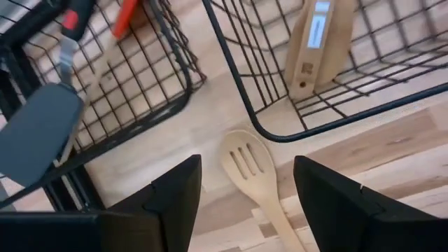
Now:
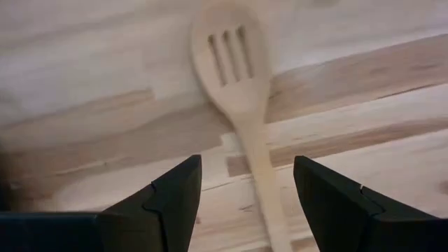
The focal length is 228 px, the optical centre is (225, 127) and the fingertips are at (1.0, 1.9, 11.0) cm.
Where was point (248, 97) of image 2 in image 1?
[263, 184]
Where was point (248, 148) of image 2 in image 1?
[271, 217]
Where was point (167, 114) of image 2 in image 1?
[214, 200]
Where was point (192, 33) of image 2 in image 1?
[219, 151]
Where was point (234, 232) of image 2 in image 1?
out of view
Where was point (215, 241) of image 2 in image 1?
out of view
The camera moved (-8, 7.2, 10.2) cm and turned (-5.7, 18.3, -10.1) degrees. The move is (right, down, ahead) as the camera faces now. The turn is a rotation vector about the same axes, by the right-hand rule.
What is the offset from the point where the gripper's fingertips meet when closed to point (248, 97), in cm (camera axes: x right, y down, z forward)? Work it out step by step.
Same point in image 1: (263, 184)
Lens distortion: small
Corrected for the turn = (263, 184) rotated by (5.7, -18.3, 10.1) degrees = (181, 160)
Shift in x = 181 - 248 = -67 px
Pixels from centre = 181 - 225 = -44 px
Depth = (focal length * move right - pixels from centre * move ahead) / shift = (228 * (-8) - (-44) * 10.2) / (-67) = (-1824 - (-448.8)) / (-67) = -1375.2 / (-67) = 20.5 cm
Right of the camera = (x - centre x) * depth / focal length = (248 - 225) * 20.5 / 228 = 2.1 cm
Down from the camera = (y - centre y) * depth / focal length = (97 - 127) * 20.5 / 228 = -2.7 cm
From the fingertips = (right, down, depth) - fingertips = (2.1, -2.7, 20.5) - (1.0, 1.9, 11.0) = (1.1, -4.6, 9.5) cm
Is that point where the fingertips would close? no
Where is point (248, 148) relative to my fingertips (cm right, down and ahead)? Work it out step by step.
Same point in image 1: (271, 217)
Lens distortion: small
Corrected for the turn = (271, 217) rotated by (5.7, -18.3, 10.1) degrees = (183, 192)
Shift in x = 183 - 248 = -65 px
Pixels from centre = 183 - 225 = -42 px
Depth = (focal length * move right - pixels from centre * move ahead) / shift = (228 * (-8) - (-42) * 10.2) / (-65) = (-1824 - (-428.4)) / (-65) = -1395.6 / (-65) = 21.5 cm
Right of the camera = (x - centre x) * depth / focal length = (248 - 225) * 21.5 / 228 = 2.2 cm
Down from the camera = (y - centre y) * depth / focal length = (148 - 127) * 21.5 / 228 = 2.0 cm
From the fingertips = (right, down, depth) - fingertips = (2.2, 2.0, 21.5) - (1.0, 1.9, 11.0) = (1.2, 0.1, 10.5) cm
Is that point where the fingertips would close? no
